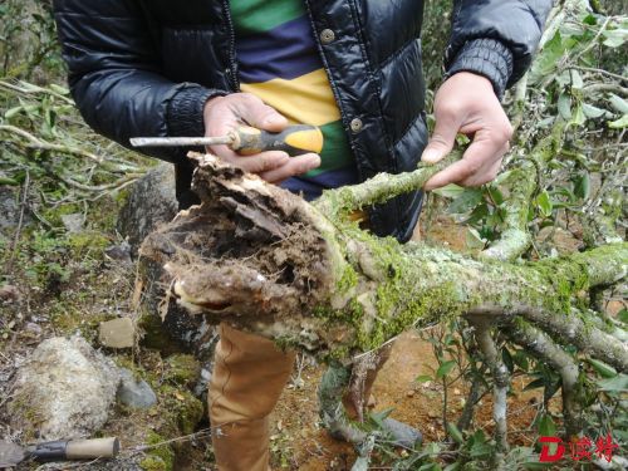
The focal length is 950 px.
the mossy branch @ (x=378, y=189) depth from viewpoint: 120.4 centimetres
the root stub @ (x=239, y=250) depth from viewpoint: 101.4 centimetres
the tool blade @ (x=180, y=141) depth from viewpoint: 102.0 centimetres
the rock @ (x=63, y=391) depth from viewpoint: 182.4 centimetres
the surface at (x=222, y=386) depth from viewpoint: 165.0 centimetres
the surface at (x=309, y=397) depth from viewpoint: 224.6 centimetres
